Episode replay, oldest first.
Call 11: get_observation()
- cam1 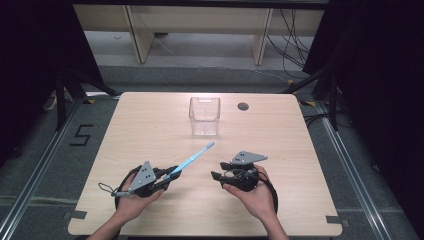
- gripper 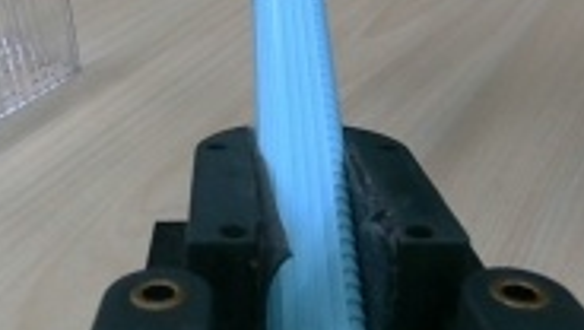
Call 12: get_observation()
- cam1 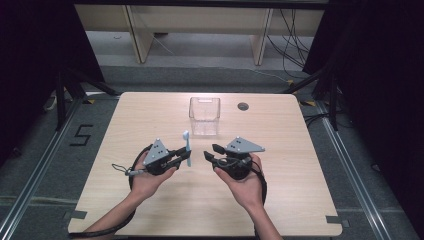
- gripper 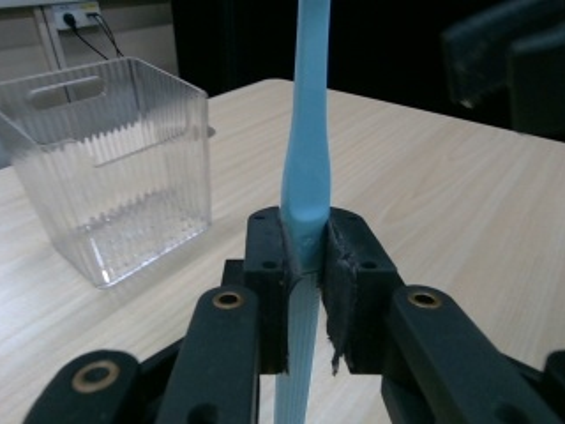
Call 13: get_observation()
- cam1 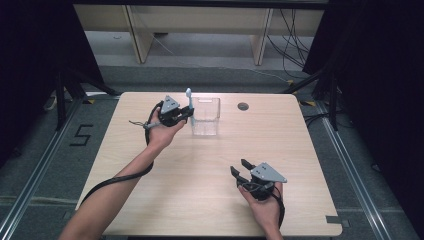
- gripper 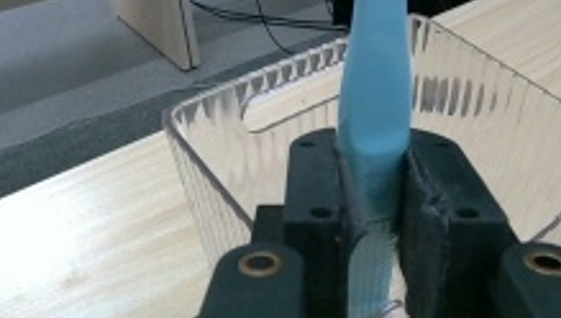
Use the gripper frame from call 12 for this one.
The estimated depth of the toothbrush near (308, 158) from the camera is 0.088 m.
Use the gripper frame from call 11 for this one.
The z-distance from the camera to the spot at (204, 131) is 0.273 m.
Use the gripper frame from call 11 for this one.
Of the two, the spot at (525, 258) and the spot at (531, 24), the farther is the spot at (531, 24).
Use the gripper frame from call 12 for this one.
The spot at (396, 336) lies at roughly 0.070 m from the camera.
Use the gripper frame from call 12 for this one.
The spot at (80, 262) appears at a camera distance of 0.237 m.
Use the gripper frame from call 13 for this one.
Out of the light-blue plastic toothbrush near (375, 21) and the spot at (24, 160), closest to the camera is the light-blue plastic toothbrush near (375, 21).
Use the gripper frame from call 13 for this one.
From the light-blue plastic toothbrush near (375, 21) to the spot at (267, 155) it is 0.115 m.
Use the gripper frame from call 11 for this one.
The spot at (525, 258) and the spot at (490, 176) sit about 0.041 m from each other.
